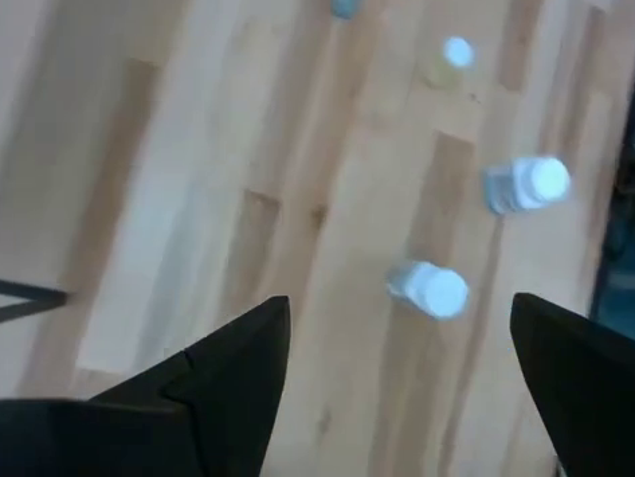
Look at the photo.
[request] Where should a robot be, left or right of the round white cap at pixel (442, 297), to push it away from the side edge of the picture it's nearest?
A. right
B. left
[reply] A.
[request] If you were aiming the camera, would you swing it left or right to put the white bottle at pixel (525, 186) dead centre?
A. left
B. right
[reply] B.
